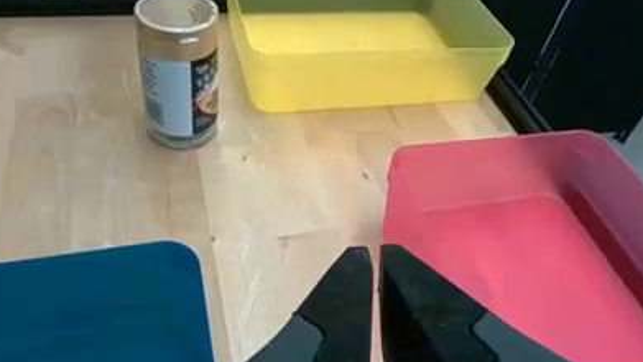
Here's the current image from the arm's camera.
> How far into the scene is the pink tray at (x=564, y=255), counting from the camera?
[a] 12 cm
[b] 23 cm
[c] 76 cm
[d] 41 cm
d
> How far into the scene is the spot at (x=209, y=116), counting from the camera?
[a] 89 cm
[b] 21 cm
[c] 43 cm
c
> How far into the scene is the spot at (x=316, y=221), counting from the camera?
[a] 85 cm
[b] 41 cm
b
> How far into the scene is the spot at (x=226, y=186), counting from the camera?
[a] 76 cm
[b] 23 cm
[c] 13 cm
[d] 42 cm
d
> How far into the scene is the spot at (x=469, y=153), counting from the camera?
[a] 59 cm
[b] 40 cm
b
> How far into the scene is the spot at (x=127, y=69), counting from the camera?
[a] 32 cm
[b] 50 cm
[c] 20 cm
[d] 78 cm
b
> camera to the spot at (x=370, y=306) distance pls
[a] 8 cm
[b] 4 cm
a
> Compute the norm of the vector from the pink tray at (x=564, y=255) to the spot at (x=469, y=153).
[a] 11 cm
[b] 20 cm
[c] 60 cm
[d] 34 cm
a
